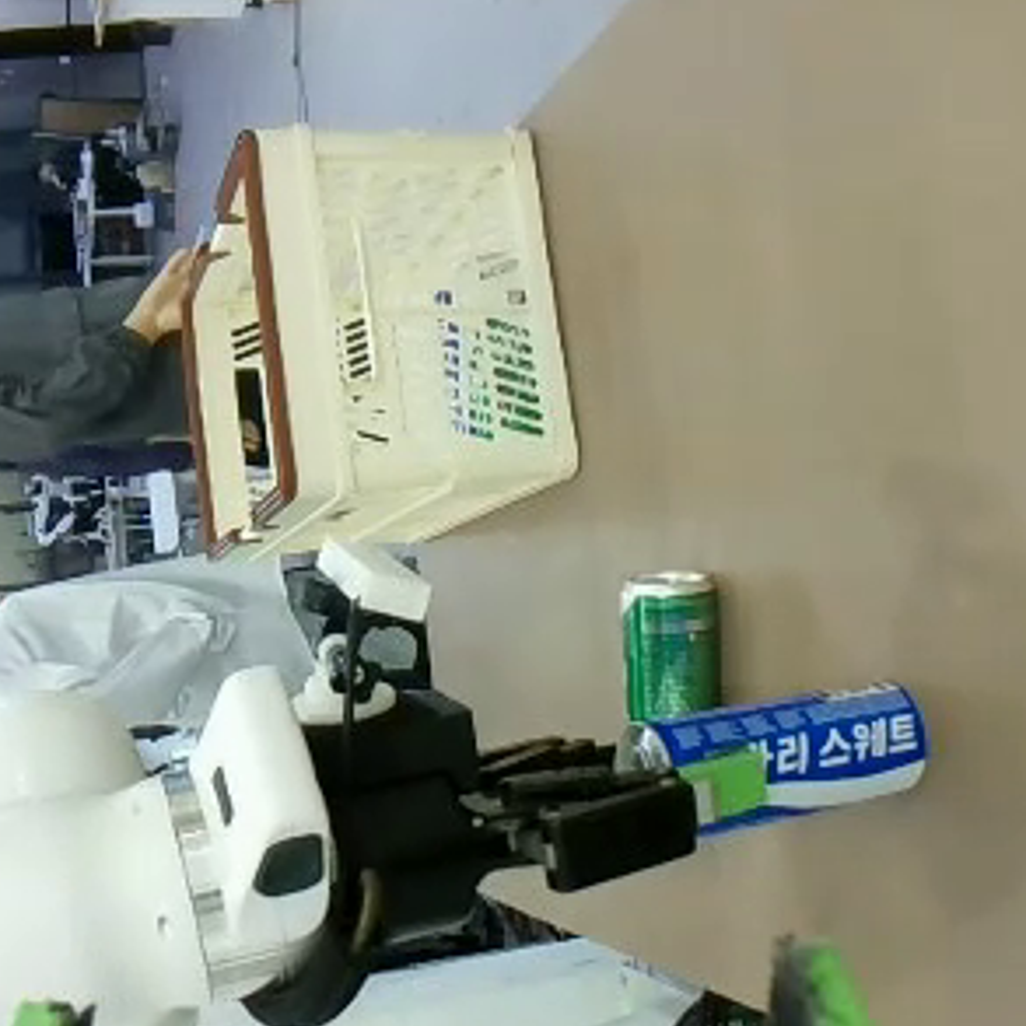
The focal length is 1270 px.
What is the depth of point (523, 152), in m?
0.83
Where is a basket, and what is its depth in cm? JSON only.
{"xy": [372, 309], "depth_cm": 79.1}
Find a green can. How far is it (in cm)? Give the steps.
Pixel: (670, 611)
Edge pixels: (623, 648), (721, 642)
Size in pixels = √((721 - 623)² + (648 - 642)²) = 98 px
Real size ≈ 5.3 cm
Depth = focal length × real size / size in pixels = 1270 × 5.3 / 98 = 68.7 cm
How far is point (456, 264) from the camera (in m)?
0.81
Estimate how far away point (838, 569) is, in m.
0.57
